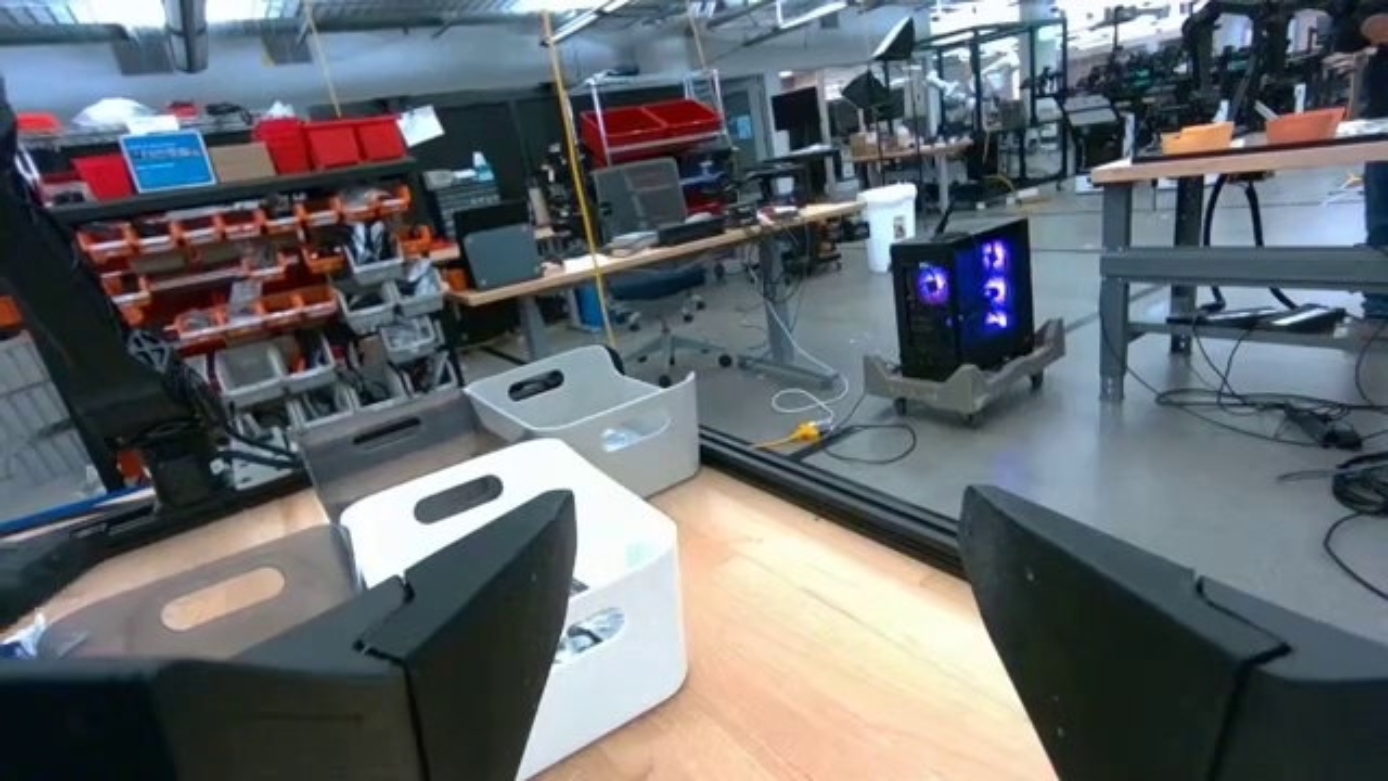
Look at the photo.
The computer tower located at (x=961, y=272) has a width of 0.54m.
The camera sees the computer tower located at (x=961, y=272) at a depth of 2.46m.
The distance of the white bin located at (x=623, y=421) from the computer tower located at (x=961, y=272) is about 2.22m.
The photo places the white bin located at (x=623, y=421) at a depth of 0.52m.
